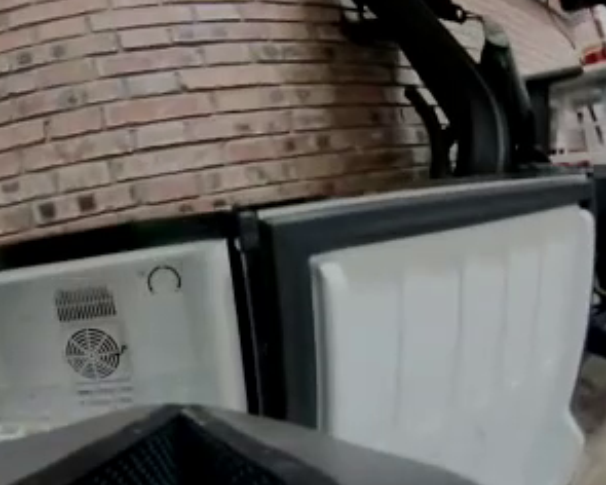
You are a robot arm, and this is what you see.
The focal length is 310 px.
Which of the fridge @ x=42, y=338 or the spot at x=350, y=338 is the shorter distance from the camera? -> spot at x=350, y=338
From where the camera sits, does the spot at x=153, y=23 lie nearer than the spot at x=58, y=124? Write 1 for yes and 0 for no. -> 0
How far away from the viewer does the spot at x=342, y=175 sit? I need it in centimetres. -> 79.8
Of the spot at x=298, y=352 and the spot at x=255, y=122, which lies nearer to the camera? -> spot at x=298, y=352
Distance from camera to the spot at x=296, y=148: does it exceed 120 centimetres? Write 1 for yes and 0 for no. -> 0
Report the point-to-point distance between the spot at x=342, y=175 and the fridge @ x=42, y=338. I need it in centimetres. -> 73.1
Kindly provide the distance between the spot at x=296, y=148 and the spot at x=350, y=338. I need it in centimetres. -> 61.3
